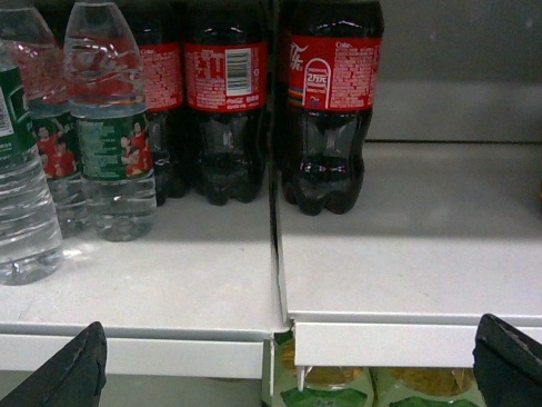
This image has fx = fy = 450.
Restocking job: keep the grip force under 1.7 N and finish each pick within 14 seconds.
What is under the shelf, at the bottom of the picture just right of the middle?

Green and clear packages with something yellow-brown inside.

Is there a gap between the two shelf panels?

Yes, there is.

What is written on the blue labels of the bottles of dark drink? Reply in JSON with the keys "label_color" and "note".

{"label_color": "red", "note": "The labels on the dark drink bottles are red with white print, not blue."}

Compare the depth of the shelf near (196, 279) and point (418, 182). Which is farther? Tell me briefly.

Point (418, 182) is farther.

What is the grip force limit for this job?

Under 1.7 N.

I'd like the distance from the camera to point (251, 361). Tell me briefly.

I'd say 30 centimetres.

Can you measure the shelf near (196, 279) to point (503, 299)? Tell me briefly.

Approximately 23 centimetres.

